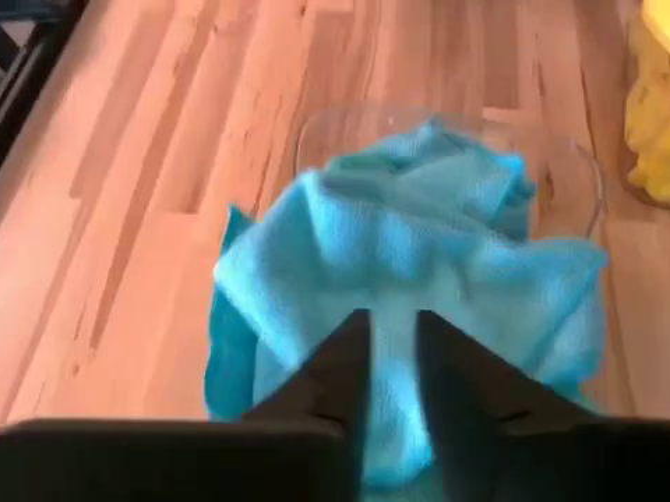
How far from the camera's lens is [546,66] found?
1.331ft

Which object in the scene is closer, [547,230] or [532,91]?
[547,230]

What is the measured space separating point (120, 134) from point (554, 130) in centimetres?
37.6

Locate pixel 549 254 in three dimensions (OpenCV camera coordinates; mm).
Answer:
(95, 2, 196)

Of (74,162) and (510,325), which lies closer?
(510,325)

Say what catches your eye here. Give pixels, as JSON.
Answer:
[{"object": "clear basket", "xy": [579, 173]}]

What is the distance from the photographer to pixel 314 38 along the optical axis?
1.447ft

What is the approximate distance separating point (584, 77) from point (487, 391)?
1.401 feet

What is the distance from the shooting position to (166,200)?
14.69 inches

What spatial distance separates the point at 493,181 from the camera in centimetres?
21.5

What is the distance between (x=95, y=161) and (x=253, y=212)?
0.496 feet

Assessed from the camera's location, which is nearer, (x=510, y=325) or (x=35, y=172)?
(x=510, y=325)

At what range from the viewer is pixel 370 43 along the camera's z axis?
43.2 centimetres

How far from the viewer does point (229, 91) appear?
41.9 centimetres

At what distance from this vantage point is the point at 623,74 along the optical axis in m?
0.395

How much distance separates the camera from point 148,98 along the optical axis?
0.422m

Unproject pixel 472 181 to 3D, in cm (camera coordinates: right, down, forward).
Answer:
(6.8, -3.4, 21.9)

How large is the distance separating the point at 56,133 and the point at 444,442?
448mm
